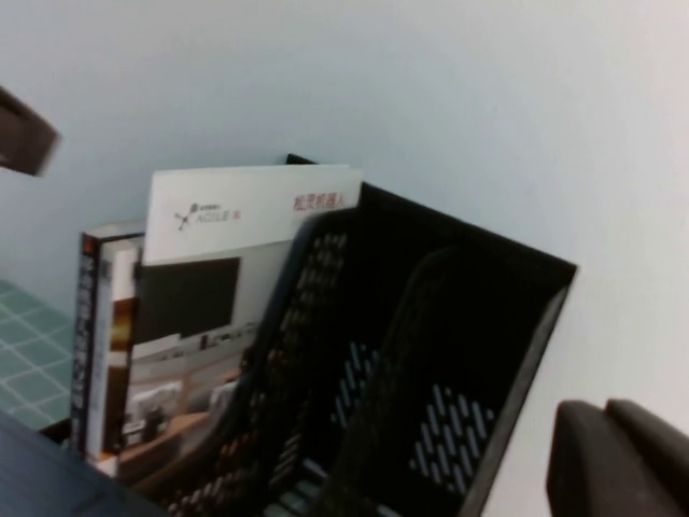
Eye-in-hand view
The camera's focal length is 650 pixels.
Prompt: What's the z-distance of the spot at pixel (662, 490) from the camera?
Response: about 8.4 cm

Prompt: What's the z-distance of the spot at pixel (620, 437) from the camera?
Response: about 9.7 cm

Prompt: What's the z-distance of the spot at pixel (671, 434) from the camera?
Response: about 9.8 cm

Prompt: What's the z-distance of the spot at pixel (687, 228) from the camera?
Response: about 42.5 cm

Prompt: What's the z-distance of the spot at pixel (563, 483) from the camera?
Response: about 10.8 cm

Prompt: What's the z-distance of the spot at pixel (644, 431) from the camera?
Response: about 9.9 cm

